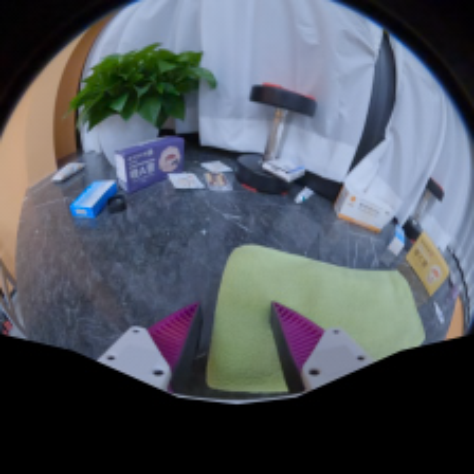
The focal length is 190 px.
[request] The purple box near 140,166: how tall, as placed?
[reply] around 3.7 inches
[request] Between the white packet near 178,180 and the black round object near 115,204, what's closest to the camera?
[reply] the black round object
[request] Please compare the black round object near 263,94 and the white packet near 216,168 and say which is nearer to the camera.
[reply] the black round object
